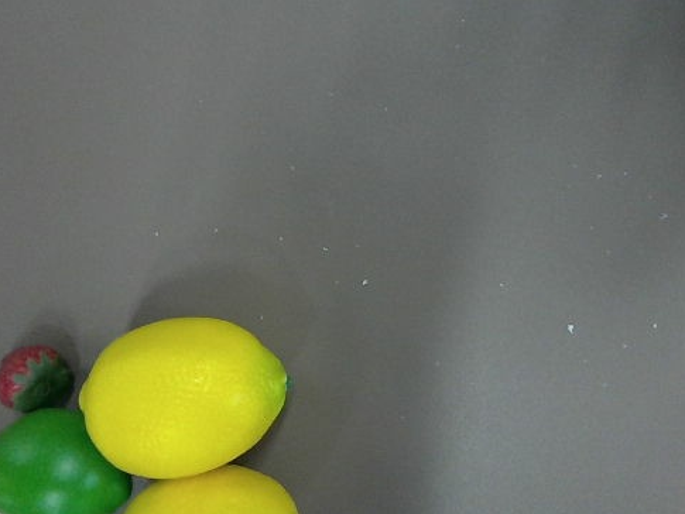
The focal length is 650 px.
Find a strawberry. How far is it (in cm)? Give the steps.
Location: (34, 377)
Endpoints: (27, 346), (38, 408)
Size in pixels = sqrt((38 - 27)^2 + (408 - 346)^2) = 63 px
True size ≈ 3.0 cm
Distance from the camera = focal length * true size / size in pixels = 650 * 3.0 / 63 = 31.0 cm
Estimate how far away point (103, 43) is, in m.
0.328
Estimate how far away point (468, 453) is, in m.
0.308
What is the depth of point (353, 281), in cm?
31.4
